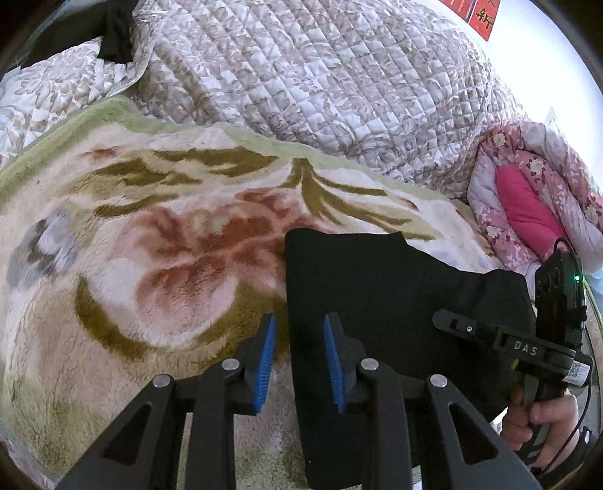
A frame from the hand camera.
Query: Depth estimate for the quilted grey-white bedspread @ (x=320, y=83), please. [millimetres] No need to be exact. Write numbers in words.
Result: three hundred fifty-six millimetres
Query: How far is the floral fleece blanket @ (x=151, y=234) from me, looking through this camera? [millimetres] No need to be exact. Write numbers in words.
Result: one hundred seventy-four millimetres
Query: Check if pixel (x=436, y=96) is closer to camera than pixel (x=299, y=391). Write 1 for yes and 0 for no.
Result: 0
